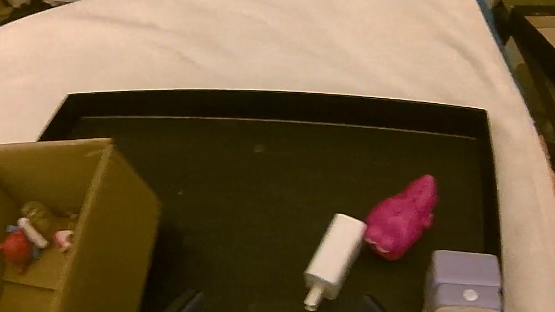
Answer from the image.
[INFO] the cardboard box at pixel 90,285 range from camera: 21.7 centimeters
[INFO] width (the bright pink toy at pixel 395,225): 3.3 centimeters
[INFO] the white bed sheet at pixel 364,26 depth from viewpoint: 42.7 centimeters
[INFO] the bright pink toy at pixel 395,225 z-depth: 26.5 centimeters
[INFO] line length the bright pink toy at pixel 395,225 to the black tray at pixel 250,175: 13.5 centimeters
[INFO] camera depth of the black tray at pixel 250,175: 34.6 centimeters
